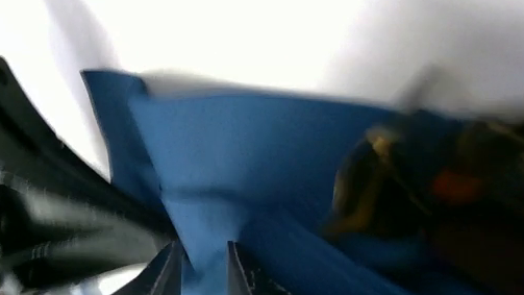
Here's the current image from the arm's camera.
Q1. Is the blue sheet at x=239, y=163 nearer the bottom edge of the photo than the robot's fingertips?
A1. No.

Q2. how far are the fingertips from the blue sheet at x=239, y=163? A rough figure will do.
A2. 34 mm, roughly.

